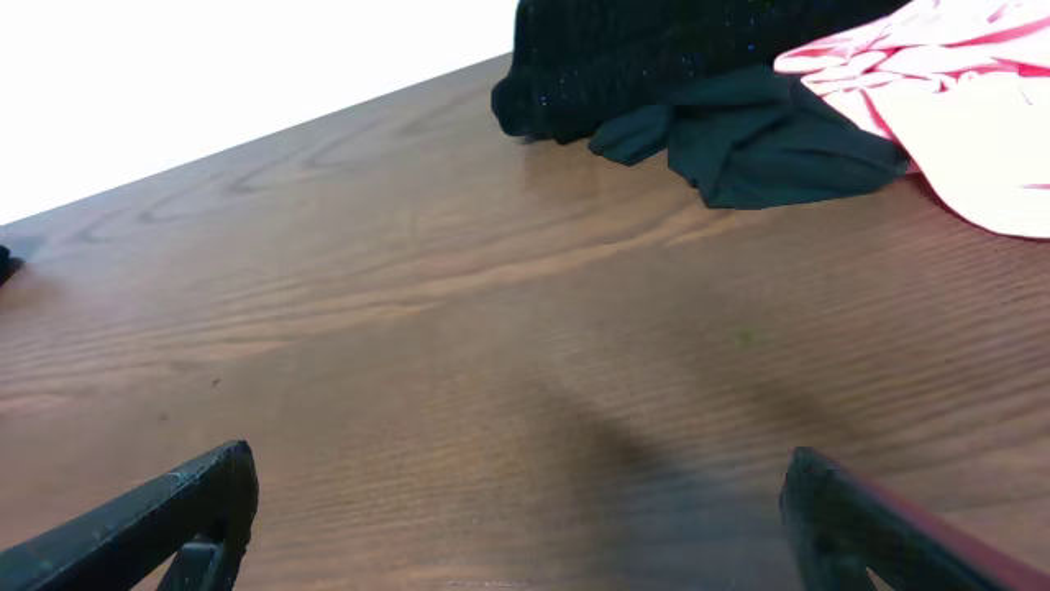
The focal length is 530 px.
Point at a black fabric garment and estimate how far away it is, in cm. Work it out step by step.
Location: (763, 146)
Endpoints: (602, 155), (854, 125)
Apparent span = √((854 − 602)² + (155 − 125)²) = 254 px
Physical span ≈ 15.5 cm
Distance from the camera = focal length × physical span / apparent span = 530 × 15.5 / 254 = 32.3 cm
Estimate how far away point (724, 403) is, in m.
0.235
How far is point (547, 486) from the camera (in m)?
0.233
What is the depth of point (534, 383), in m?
0.272
